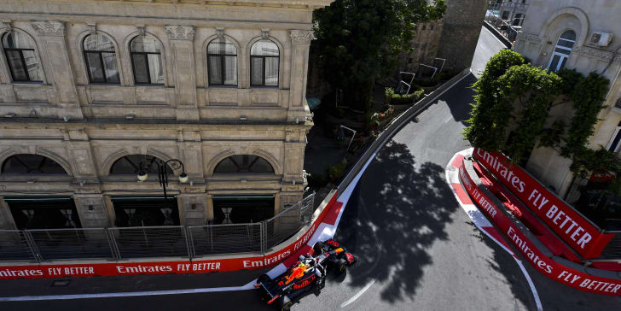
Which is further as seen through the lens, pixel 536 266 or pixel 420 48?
pixel 420 48

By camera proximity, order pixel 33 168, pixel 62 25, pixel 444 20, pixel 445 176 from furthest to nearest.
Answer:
pixel 444 20, pixel 445 176, pixel 33 168, pixel 62 25

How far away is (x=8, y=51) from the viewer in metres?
14.6

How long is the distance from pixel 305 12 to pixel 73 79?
10255 mm

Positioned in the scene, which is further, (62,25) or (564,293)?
(564,293)

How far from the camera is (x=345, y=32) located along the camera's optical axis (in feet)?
91.3

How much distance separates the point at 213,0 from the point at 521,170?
20.9 metres

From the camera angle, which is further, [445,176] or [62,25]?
[445,176]

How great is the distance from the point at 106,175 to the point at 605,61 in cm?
2605

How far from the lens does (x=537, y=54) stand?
75.4ft

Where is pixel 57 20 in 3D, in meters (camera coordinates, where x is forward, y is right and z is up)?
(13.95, -9.93, 5.28)

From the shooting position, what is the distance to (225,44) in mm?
15406

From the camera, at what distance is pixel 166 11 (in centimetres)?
1426

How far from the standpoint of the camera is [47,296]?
16.1 m

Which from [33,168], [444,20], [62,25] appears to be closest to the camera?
[62,25]

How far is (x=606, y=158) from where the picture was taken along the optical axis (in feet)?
62.8

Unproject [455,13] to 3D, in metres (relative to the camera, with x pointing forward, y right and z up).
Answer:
(45.56, 18.54, 18.22)

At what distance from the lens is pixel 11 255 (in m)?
17.5

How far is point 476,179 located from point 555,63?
892 centimetres

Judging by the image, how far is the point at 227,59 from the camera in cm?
1575

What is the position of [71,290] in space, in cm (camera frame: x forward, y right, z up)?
(1639, -1104, -624)

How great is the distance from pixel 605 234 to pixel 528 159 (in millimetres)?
7426

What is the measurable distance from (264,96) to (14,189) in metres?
13.0
